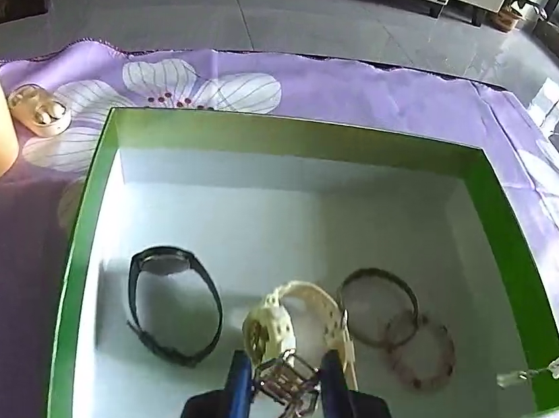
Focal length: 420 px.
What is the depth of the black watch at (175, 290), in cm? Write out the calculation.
Physical span ~ 6.8 cm
Edges: (174, 362), (176, 247)
Span in pixels = sqrt((176 - 174)**2 + (362 - 247)**2) = 115 px
Distance from the camera = focal length * physical span / span in pixels = 420 * 6.8 / 115 = 24.8 cm
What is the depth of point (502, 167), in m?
0.415
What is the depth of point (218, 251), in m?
0.282
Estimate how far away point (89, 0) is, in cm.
128.4
